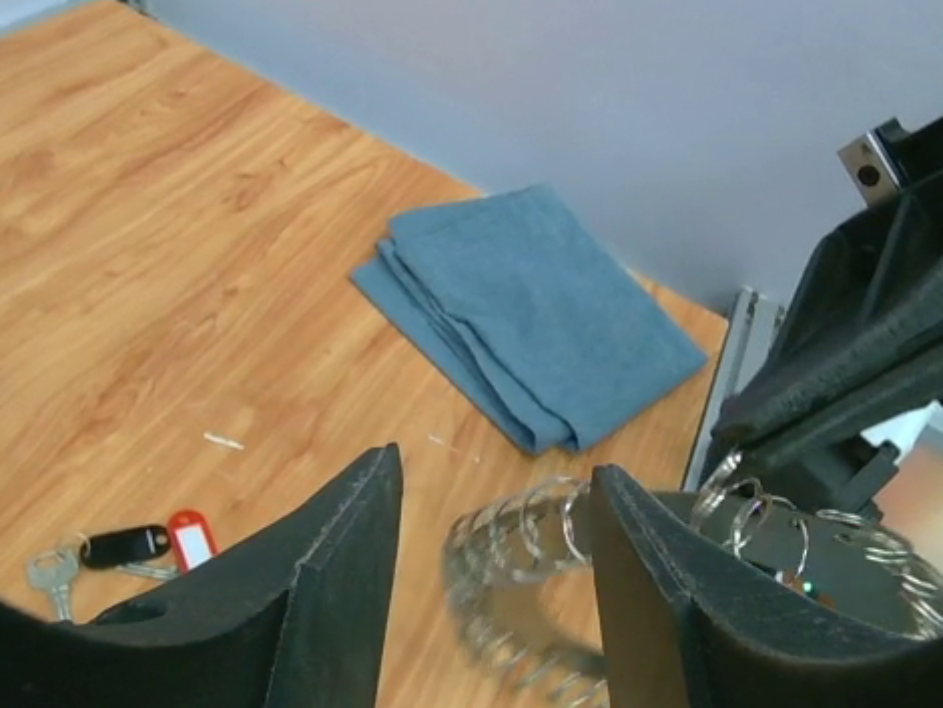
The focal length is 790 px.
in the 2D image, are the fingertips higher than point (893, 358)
No.

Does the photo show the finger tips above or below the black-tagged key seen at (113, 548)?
In the photo, the finger tips are above the black-tagged key seen at (113, 548).

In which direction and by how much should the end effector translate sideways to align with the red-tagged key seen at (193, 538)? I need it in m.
0.178 meters left, approximately.

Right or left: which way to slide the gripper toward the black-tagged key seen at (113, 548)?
Should be left.

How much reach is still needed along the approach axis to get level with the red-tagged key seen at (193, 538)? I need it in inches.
About 5.3 inches, forward only.

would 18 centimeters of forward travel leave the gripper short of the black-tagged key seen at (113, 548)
no

